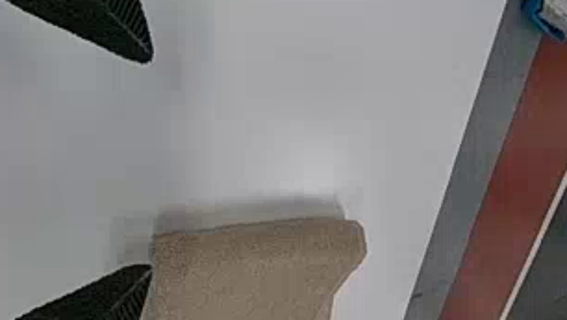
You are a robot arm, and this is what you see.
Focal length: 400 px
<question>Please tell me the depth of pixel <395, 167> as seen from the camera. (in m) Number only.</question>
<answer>0.381</answer>
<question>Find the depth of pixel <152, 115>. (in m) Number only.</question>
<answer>0.265</answer>
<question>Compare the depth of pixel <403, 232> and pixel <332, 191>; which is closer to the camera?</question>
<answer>pixel <332, 191></answer>
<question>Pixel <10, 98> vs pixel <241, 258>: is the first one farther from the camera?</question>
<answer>no</answer>
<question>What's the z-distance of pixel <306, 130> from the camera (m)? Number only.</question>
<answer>0.320</answer>
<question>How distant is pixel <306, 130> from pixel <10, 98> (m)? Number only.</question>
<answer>0.191</answer>
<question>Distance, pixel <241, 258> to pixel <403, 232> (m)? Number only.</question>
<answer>0.204</answer>
